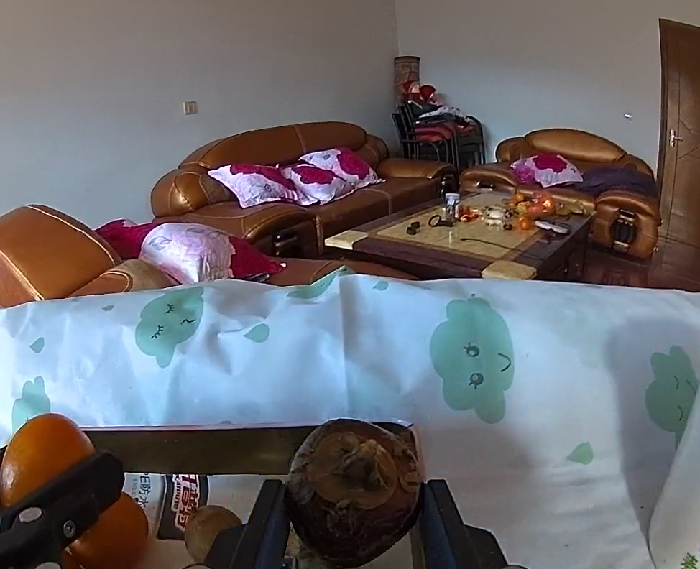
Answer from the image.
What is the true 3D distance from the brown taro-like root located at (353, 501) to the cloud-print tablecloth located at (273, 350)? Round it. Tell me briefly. Around 14 centimeters, point to point.
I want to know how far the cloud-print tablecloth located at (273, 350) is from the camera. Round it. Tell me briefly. 23 centimeters.
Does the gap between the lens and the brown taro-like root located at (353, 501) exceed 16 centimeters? No
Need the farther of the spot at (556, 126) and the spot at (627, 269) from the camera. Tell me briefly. the spot at (556, 126)
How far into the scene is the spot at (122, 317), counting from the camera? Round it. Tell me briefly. Maybe 26 centimeters.
